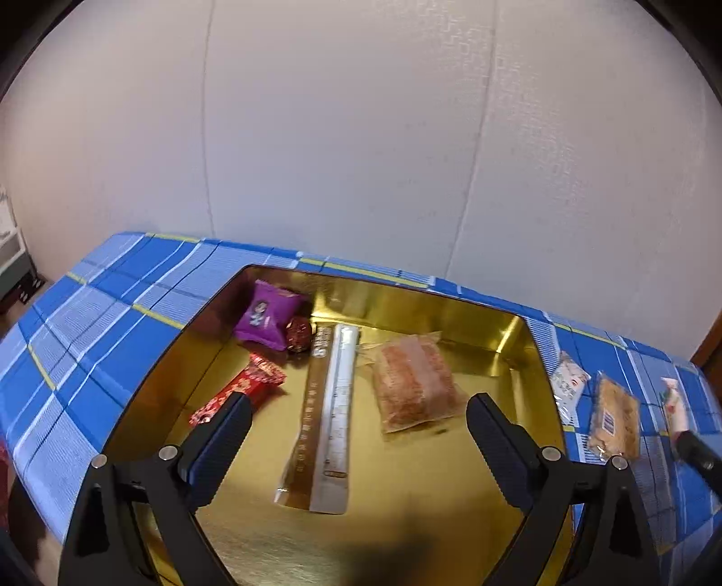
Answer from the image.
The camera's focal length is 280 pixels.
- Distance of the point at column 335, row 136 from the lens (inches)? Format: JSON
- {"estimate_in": 11.6}
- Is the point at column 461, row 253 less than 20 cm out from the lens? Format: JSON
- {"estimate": false}
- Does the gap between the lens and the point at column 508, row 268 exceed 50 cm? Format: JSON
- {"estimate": false}
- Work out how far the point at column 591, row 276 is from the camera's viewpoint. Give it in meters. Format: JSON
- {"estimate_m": 0.310}
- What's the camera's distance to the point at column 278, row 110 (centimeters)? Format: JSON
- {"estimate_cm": 28.2}
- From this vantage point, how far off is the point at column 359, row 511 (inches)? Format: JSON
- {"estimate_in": 5.7}
